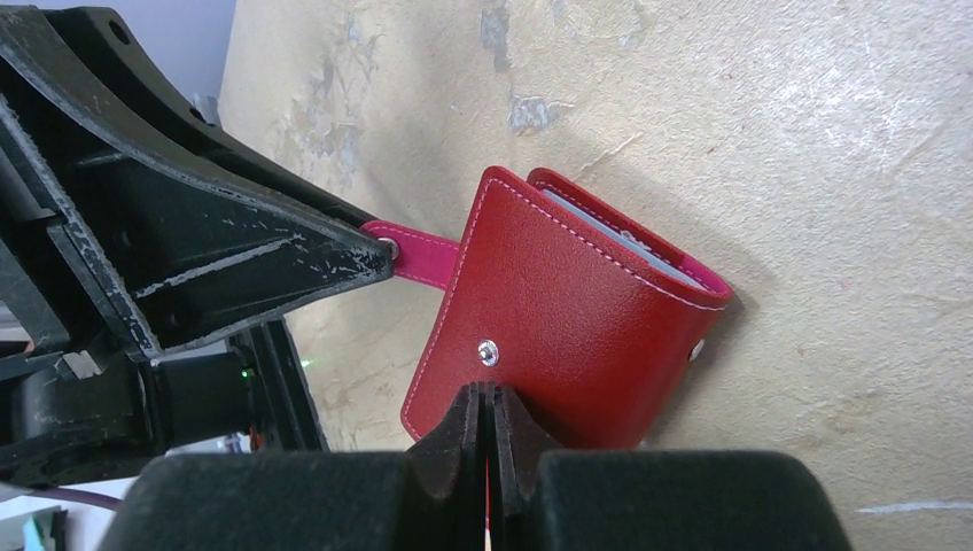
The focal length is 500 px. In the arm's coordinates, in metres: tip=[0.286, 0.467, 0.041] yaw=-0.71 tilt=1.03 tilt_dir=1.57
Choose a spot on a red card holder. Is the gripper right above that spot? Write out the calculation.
Red card holder: at (578, 310)
Going straight down, the gripper lands at: (499, 368)
Offset right in the picture ≈ 0.028 m
Offset up in the picture ≈ 0.021 m
Picture right, in the arm's axes = (cos(yaw), sin(yaw)) = (cos(-0.71), sin(-0.71)) = (0.758, -0.652)
Picture up, in the arm's axes = (-sin(yaw), cos(yaw)) = (0.652, 0.758)
Move = offset right · picture right + offset up · picture up = 0.028 · (0.758, -0.652) + 0.021 · (0.652, 0.758) = (0.035, -0.002) m
Target = tip + move = (0.286, 0.467) + (0.035, -0.002) = (0.321, 0.465) m
Distance to move = √(0.035² + (-0.002)²) = 0.035 m
Lined up (within 0.02 m)? 0.035 ≥ 0.02, so no
